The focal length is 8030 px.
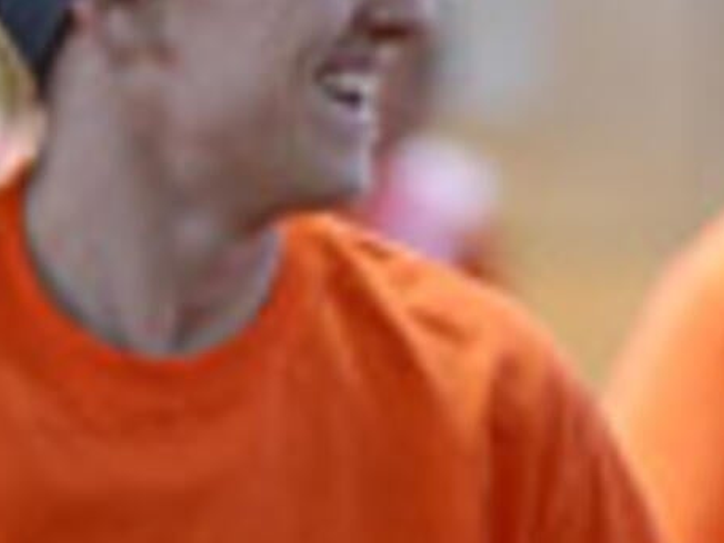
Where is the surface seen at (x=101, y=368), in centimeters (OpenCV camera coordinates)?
(-16, 6, 496)

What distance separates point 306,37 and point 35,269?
310 mm

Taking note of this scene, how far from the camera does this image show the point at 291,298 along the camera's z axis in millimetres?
5102

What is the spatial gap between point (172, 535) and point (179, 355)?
0.48 feet

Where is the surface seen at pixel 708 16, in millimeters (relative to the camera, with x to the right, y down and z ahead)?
(868, -637, 20087)

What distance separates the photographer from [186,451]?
493cm

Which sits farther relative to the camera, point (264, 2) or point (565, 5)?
point (565, 5)

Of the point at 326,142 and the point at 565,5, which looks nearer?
the point at 326,142

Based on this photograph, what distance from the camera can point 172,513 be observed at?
16.1 ft

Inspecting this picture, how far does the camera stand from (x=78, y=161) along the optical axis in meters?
5.05

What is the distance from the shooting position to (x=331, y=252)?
5242 millimetres

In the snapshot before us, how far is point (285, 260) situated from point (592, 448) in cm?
23

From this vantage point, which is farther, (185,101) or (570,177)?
(570,177)

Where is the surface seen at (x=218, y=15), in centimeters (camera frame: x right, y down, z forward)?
(-9, -16, 488)

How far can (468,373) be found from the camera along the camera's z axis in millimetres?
5086

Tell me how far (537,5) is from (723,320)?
1257 centimetres

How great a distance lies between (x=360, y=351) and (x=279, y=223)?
0.11 m

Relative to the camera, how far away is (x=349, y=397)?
504cm

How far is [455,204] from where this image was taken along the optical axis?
498 inches

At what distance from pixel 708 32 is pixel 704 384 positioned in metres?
12.6

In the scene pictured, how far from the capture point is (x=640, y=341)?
26.0 ft
